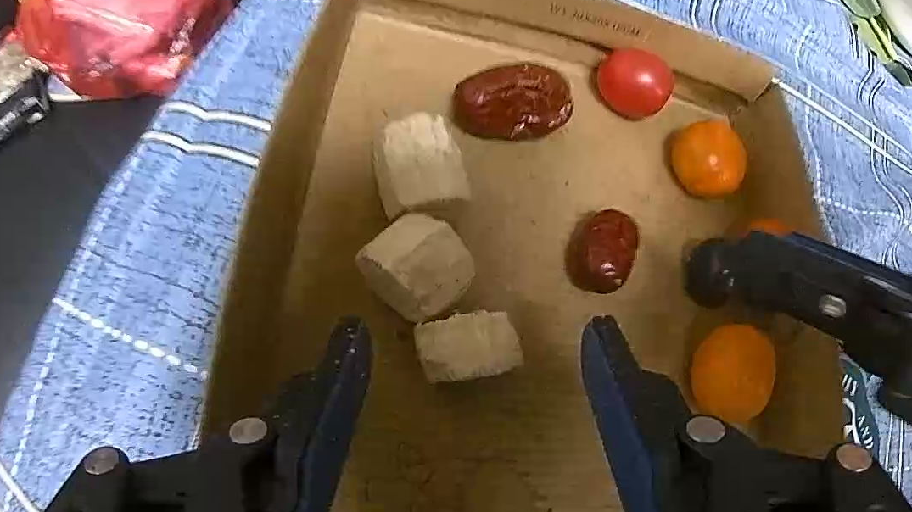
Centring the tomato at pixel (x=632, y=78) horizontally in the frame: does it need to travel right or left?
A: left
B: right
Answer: A
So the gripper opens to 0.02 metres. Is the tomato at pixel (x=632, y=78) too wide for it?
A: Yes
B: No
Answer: A
